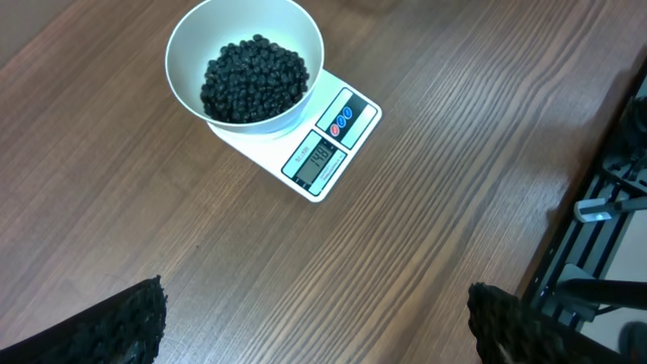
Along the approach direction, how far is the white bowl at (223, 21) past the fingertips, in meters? approx. 0.361 m
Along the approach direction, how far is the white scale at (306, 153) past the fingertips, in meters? approx. 0.308 m
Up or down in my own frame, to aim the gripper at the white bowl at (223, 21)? up
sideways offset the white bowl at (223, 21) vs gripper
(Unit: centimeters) 12.1 cm to the left
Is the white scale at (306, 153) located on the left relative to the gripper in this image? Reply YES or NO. YES
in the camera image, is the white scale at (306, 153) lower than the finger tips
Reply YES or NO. NO
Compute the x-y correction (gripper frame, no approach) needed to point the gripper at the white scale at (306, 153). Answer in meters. 0.023 m to the left / 0.073 m down
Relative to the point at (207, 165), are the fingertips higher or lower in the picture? lower
